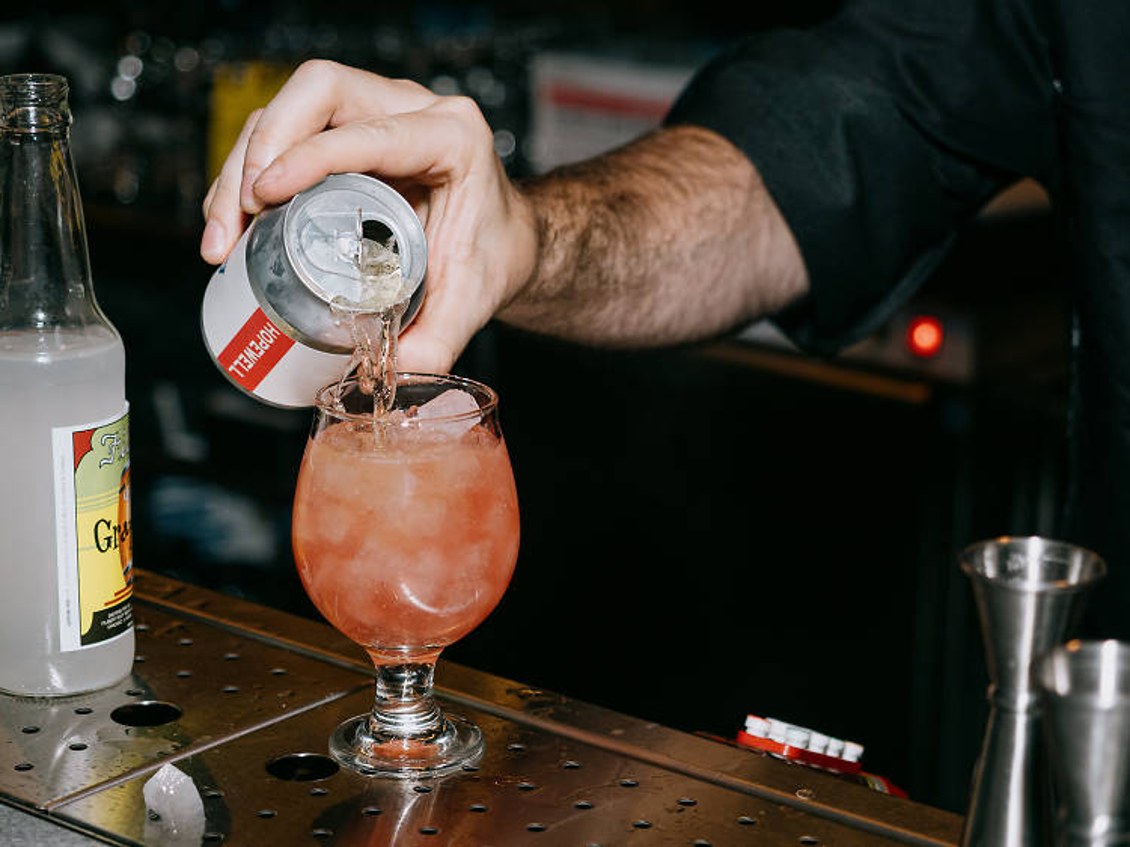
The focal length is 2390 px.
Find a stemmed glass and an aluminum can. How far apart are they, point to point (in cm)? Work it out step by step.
Stemmed glass: pixel (407, 552), depth ≈ 88.8 cm
Aluminum can: pixel (303, 288), depth ≈ 89.0 cm
Offset across the image ≈ 10.5 cm
Depth offset = 89.0 - 88.8 = 0.2 cm
Total distance = √(offset across the image² + depth offset²) = √(10.5² + 0.2²) = 10.5 cm
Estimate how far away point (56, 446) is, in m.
0.92
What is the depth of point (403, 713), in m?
0.92
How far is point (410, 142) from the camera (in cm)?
97.5
